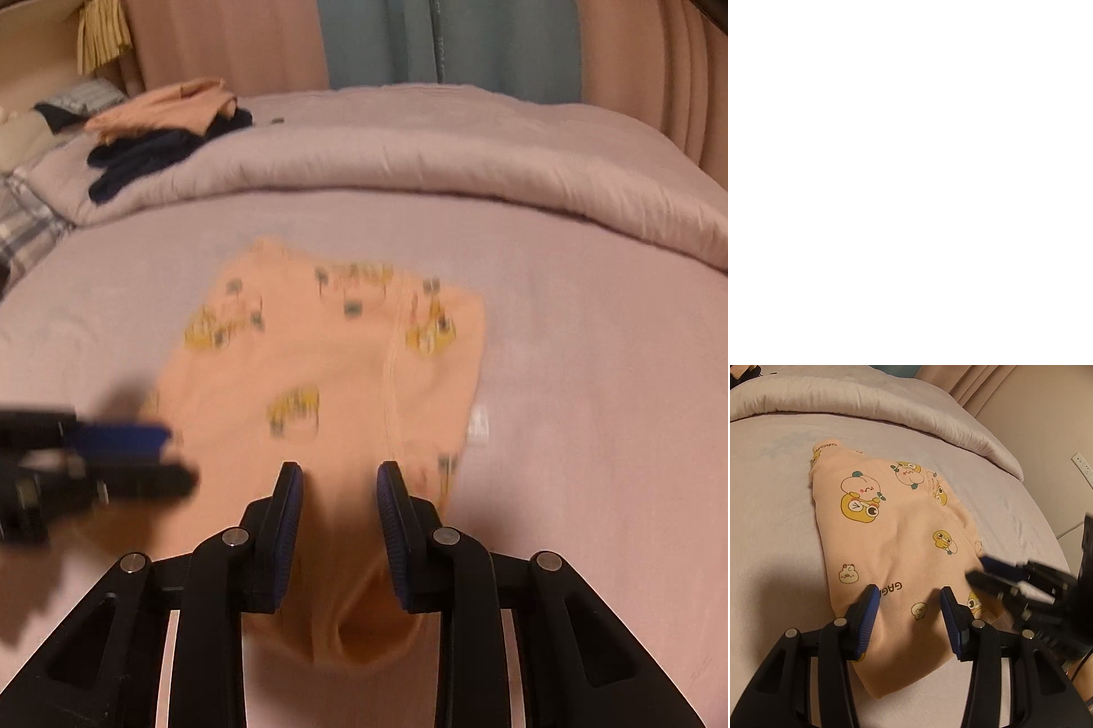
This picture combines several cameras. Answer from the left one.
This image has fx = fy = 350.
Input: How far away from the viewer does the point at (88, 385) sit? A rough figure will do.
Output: 0.22 meters
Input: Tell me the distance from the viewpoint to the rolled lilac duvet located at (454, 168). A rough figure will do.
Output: 0.35 meters
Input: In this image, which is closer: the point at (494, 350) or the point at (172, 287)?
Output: The point at (494, 350)
